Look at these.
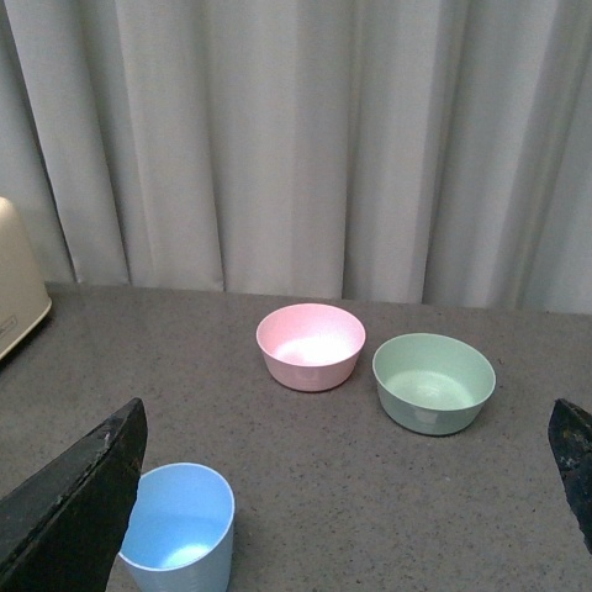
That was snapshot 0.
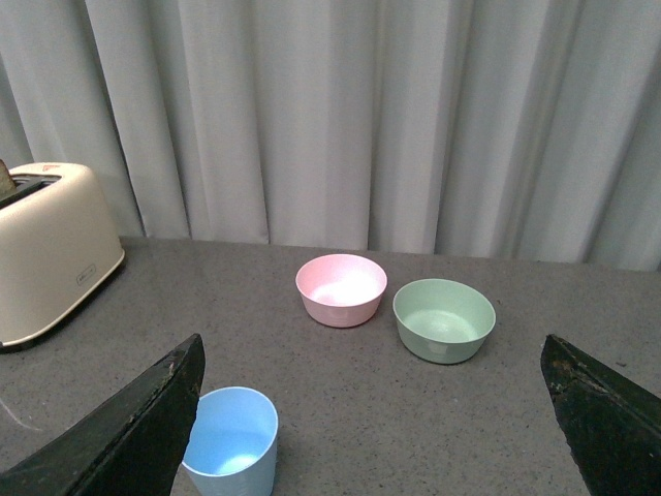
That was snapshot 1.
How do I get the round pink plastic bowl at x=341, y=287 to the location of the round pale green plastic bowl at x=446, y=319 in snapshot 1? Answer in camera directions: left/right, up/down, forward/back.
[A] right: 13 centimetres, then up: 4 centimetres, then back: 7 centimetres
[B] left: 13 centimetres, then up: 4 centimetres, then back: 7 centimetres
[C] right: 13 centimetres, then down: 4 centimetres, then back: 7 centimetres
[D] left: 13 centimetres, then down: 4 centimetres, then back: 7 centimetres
[C] right: 13 centimetres, then down: 4 centimetres, then back: 7 centimetres
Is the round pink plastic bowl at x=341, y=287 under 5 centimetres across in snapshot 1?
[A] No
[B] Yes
[A] No
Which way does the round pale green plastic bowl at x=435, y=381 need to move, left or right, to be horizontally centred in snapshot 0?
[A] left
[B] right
[A] left
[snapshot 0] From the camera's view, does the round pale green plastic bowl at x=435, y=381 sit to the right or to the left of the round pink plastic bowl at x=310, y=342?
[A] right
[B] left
[A] right
